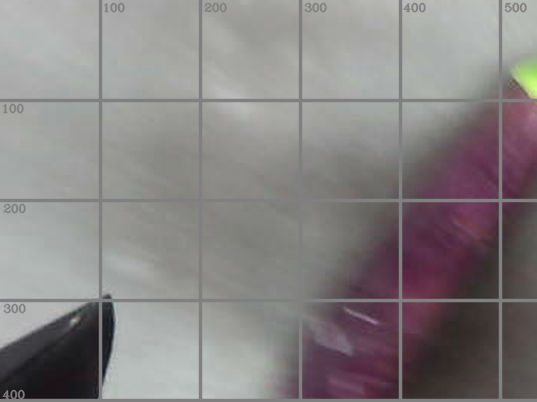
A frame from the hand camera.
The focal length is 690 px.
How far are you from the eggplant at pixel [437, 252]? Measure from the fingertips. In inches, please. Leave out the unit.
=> 3.9
